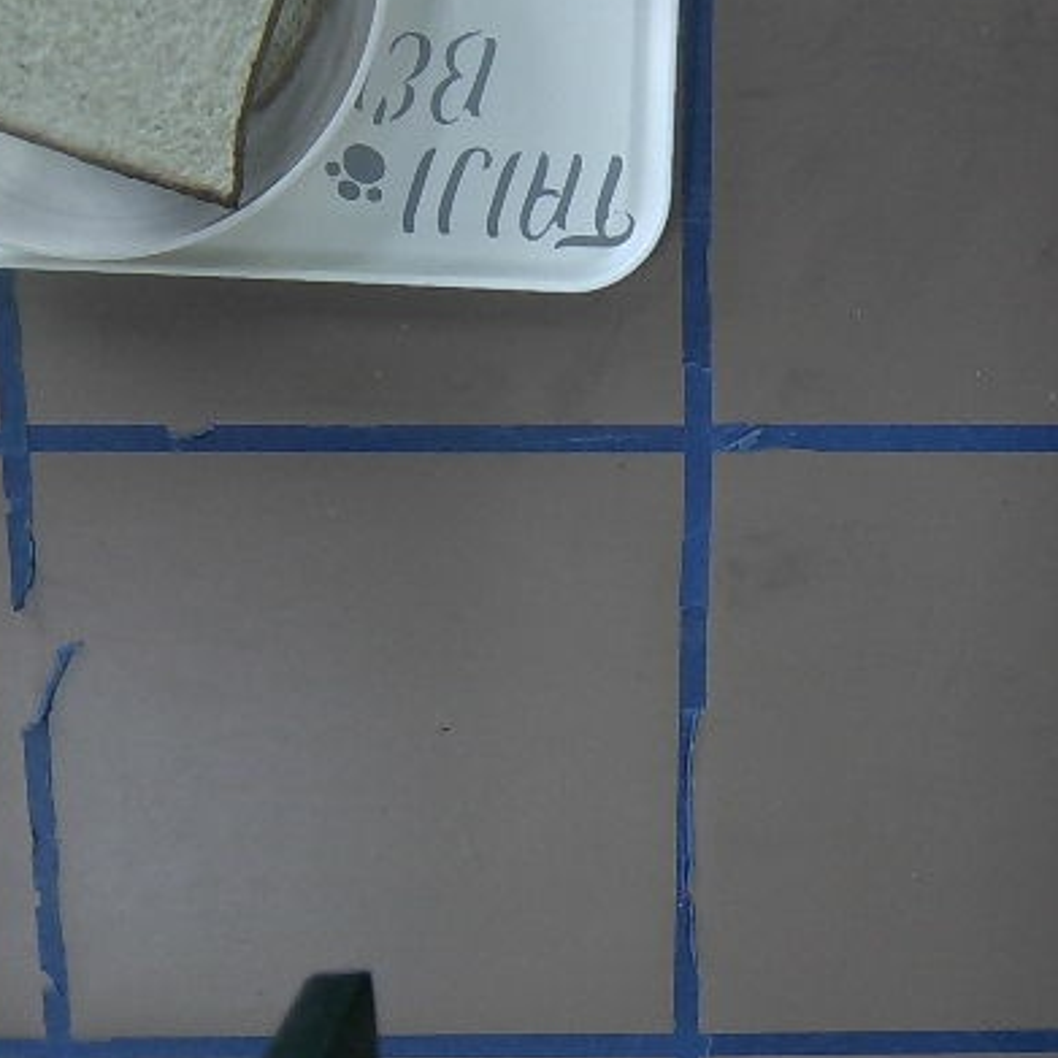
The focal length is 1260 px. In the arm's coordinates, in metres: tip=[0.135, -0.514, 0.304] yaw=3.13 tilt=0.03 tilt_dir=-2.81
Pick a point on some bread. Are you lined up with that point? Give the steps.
Bread: pixel (90, 25)
Going straight down, the gripper lands at: (673, 613)
Error right in the picture ≈ -0.175 m
Error up in the picture ≈ 0.195 m
Picture right, in the arm's axes = (cos(yaw), sin(yaw)) = (cos(3.13), sin(3.13)) = (-1.000, 0.012)
Picture up, in the arm's axes = (-sin(yaw), cos(yaw)) = (-0.012, -1.000)
Move = error right × picture right + error up × picture up = -0.175 × (-1.000, 0.012) + 0.195 × (-0.012, -1.000) = (0.173, -0.197) m
Goal = tip + move = (0.135, -0.514) + (0.173, -0.197) = (0.308, -0.711) m
Distance to move = √(0.173² + (-0.197)²) = 0.262 m
Lined up (within 0.02 m)? 0.262 ≥ 0.02, so no
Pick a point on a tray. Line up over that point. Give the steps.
Tray: pixel (499, 161)
Going straight down, the gripper lands at: (673, 613)
Error right in the picture ≈ -0.057 m
Error up in the picture ≈ 0.162 m
Picture right, in the arm's axes = (cos(yaw), sin(yaw)) = (cos(3.13), sin(3.13)) = (-1.000, 0.012)
Picture up, in the arm's axes = (-sin(yaw), cos(yaw)) = (-0.012, -1.000)
Move = error right × picture right + error up × picture up = -0.057 × (-1.000, 0.012) + 0.162 × (-0.012, -1.000) = (0.055, -0.163) m
Goal = tip + move = (0.135, -0.514) + (0.055, -0.163) = (0.190, -0.677) m
Distance to move = √(0.055² + (-0.163)²) = 0.172 m
Lined up before moving (within 0.02 m)? 0.172 ≥ 0.02, so no
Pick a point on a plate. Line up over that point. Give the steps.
Plate: pixel (12, 190)
Going straight down, the gripper lands at: (673, 613)
Error right in the picture ≈ -0.225 m
Error up in the picture ≈ 0.155 m
Picture right, in the arm's axes = (cos(yaw), sin(yaw)) = (cos(3.13), sin(3.13)) = (-1.000, 0.012)
Picture up, in the arm's axes = (-sin(yaw), cos(yaw)) = (-0.012, -1.000)
Move = error right × picture right + error up × picture up = -0.225 × (-1.000, 0.012) + 0.155 × (-0.012, -1.000) = (0.223, -0.158) m
Goal = tip + move = (0.135, -0.514) + (0.223, -0.158) = (0.358, -0.672) m
Distance to move = √(0.223² + (-0.158)²) = 0.273 m
Lined up before moving (within 0.02 m)? 0.273 ≥ 0.02, so no
